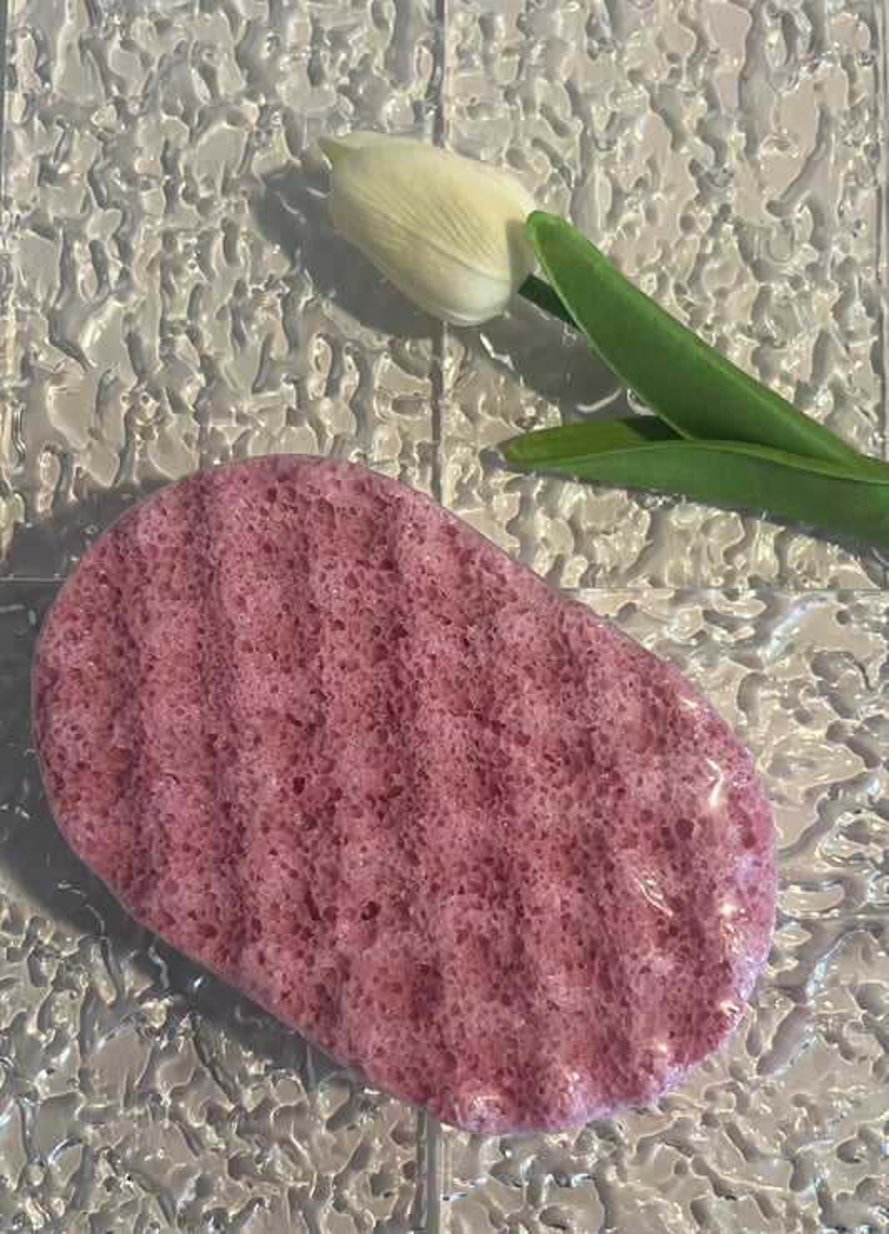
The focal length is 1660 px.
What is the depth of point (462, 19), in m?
0.334
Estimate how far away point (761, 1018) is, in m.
0.310
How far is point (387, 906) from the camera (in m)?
0.286
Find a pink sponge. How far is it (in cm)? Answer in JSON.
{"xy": [404, 792], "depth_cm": 28.8}
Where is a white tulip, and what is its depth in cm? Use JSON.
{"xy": [432, 222], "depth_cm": 29.6}
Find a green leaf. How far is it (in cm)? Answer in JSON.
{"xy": [674, 357], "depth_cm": 29.4}
